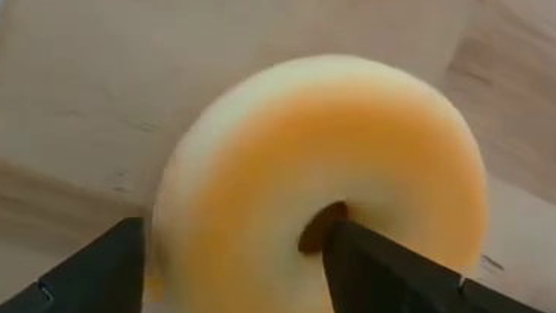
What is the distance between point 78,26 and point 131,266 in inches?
2.06

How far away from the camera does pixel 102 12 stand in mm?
102

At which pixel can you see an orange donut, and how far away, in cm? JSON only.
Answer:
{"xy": [322, 218], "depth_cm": 11.4}

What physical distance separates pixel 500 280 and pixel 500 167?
39 millimetres

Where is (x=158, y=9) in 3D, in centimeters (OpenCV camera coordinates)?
(-2.6, -3.2, 10.7)

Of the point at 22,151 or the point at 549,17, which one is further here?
the point at 549,17

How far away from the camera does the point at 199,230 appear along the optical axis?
10.4cm

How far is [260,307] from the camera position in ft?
0.371

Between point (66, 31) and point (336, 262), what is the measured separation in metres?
0.074

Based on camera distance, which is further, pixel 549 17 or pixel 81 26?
pixel 549 17

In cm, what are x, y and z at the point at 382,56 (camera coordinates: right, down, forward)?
(2.6, -2.5, 13.2)

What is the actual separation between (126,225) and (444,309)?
0.192ft

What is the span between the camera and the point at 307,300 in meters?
0.117

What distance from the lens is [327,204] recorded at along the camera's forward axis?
11.3cm

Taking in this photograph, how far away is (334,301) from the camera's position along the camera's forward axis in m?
0.104

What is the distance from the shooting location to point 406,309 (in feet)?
0.257

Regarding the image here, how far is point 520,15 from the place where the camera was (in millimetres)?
147
